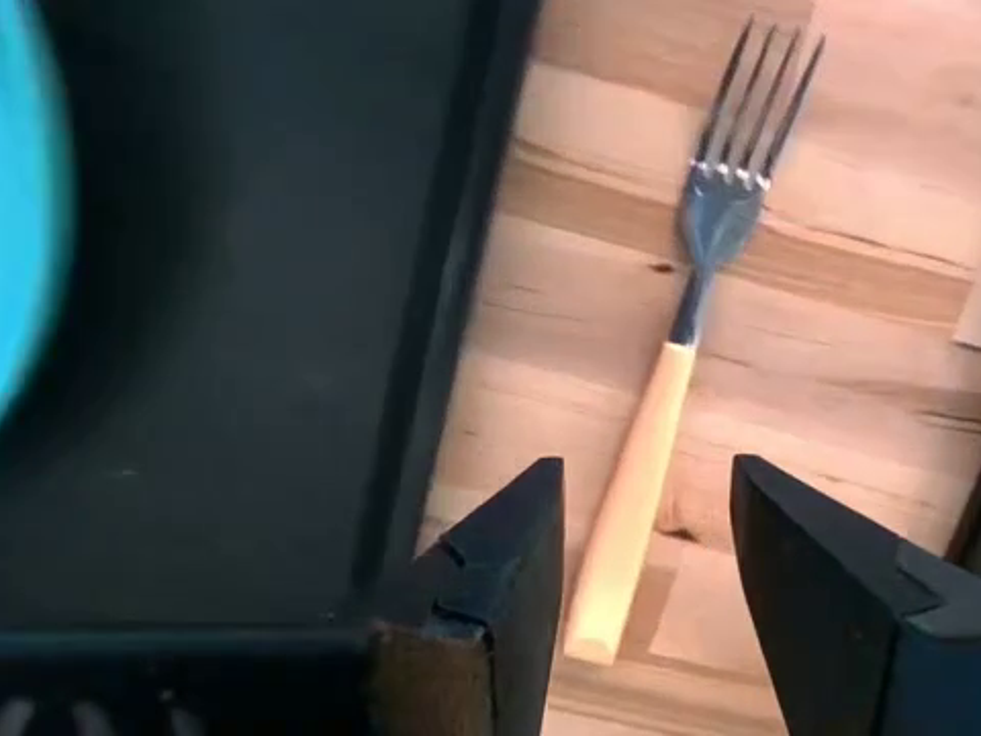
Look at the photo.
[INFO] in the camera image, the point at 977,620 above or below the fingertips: below
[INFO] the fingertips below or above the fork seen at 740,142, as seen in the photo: below
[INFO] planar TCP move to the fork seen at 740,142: right: 1.3 inches and up: 2.0 inches
